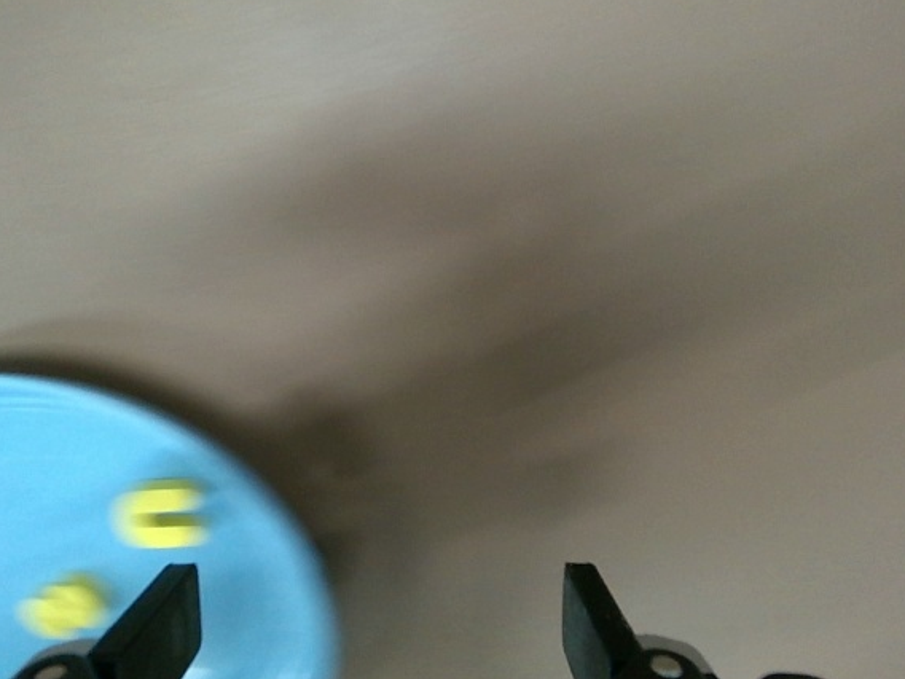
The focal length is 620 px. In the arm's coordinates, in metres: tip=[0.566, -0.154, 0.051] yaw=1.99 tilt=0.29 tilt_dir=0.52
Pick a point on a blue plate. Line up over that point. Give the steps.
Blue plate: at (58, 491)
Spot straight below the gripper: (387, 463)
Offset right in the picture ≈ -0.111 m
Offset up in the picture ≈ -0.002 m
Picture right, in the arm's axes = (cos(yaw), sin(yaw)) = (cos(1.99), sin(1.99)) = (-0.407, 0.913)
Picture up, in the arm's axes = (-sin(yaw), cos(yaw)) = (-0.913, -0.407)
Move = offset right × picture right + offset up × picture up = -0.111 × (-0.407, 0.913) + (-0.002) × (-0.913, -0.407) = (0.047, -0.101) m
Target = tip + move = (0.566, -0.154) + (0.047, -0.101) = (0.613, -0.255) m
Distance to move = √(0.047² + (-0.101)²) = 0.111 m
Lined up already (within 0.02 m)? 0.111 ≥ 0.02, so no
